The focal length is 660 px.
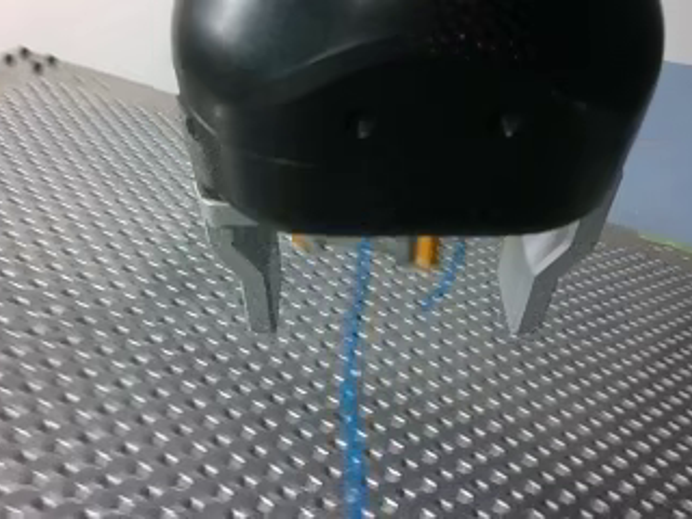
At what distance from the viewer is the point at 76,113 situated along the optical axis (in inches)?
24.06

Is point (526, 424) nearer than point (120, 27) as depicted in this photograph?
Yes

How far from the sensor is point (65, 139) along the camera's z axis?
56.5cm

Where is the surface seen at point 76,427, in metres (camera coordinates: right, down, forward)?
(-0.132, 0.082, 0.320)

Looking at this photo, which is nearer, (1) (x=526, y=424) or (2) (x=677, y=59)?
(1) (x=526, y=424)

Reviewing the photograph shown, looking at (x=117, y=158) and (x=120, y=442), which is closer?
(x=120, y=442)

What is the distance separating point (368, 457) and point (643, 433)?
19.6cm

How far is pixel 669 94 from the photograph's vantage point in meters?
0.997

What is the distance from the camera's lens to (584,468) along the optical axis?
0.386 metres

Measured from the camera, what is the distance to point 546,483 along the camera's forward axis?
1.207 ft

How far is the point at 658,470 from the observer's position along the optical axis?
1.313 feet

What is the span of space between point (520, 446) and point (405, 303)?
0.453ft

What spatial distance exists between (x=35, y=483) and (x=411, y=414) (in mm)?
204

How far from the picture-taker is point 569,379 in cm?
45.7

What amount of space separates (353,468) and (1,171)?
0.350 m

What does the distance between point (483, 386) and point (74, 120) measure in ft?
1.418

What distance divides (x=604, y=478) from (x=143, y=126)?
1.608ft

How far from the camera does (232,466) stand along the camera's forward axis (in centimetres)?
32.7

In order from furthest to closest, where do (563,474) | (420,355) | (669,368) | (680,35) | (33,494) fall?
(680,35) > (669,368) > (420,355) > (563,474) > (33,494)

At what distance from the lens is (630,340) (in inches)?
20.51

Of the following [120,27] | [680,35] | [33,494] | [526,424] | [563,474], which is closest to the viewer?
[33,494]

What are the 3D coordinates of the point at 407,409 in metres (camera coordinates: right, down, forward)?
(0.037, 0.090, 0.390)

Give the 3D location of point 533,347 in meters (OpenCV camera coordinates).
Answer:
(0.136, 0.064, 0.479)
